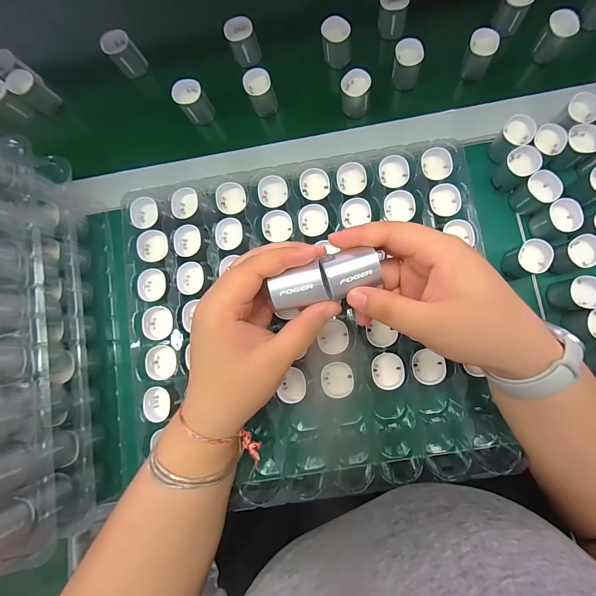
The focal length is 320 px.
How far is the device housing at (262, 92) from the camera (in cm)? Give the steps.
Endpoints: (252, 68), (267, 118)
Physical size ≈ 5.7 cm
Size in the image = sqrt((267 - 252)^2 + (118 - 68)^2) = 52 px
Distance from the camera = focal length * physical size / size in the image = 320 * 5.7 / 52 = 35.1 cm
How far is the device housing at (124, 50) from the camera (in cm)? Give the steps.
Endpoints: (106, 31), (141, 77)
Physical size ≈ 6.5 cm
Size in the image = sqrt((141 - 106)^2 + (77 - 31)^2) = 58 px
Distance from the camera = focal length * physical size / size in the image = 320 * 6.5 / 58 = 35.9 cm
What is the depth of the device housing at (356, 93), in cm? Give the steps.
Endpoints: (356, 67), (356, 119)
Physical size ≈ 5.4 cm
Size in the image = 119 - 67 = 52 px
Distance from the camera = focal length * physical size / size in the image = 320 * 5.4 / 52 = 33.2 cm
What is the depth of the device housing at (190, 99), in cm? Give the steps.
Endpoints: (179, 79), (206, 125)
Physical size ≈ 5.8 cm
Size in the image = sqrt((206 - 179)^2 + (125 - 79)^2) = 53 px
Distance from the camera = focal length * physical size / size in the image = 320 * 5.8 / 53 = 35.0 cm
